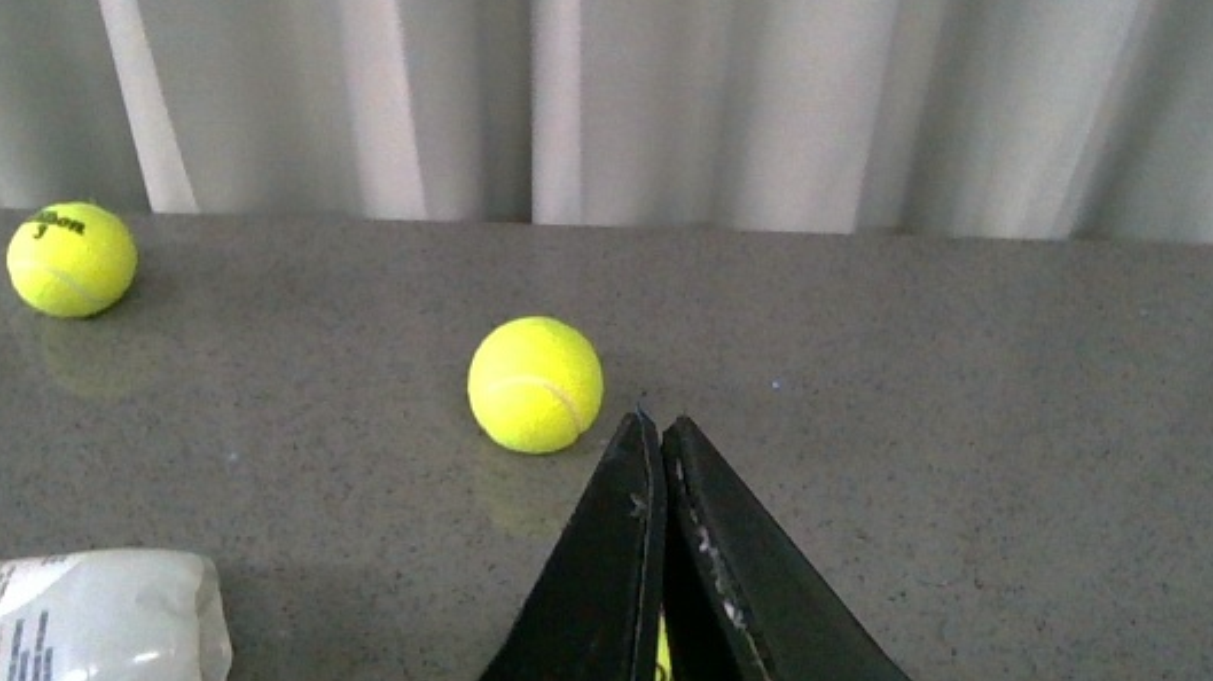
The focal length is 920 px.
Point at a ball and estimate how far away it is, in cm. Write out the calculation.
Location: (533, 372)
Endpoints: (535, 317), (535, 452)
Span in the image = 452 - 317 = 135 px
Physical span: about 6.6 cm
Distance = focal length * physical span / span in the image = 920 * 6.6 / 135 = 45.0 cm
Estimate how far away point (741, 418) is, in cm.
49.1
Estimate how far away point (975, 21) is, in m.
0.614
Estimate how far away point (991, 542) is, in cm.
42.4
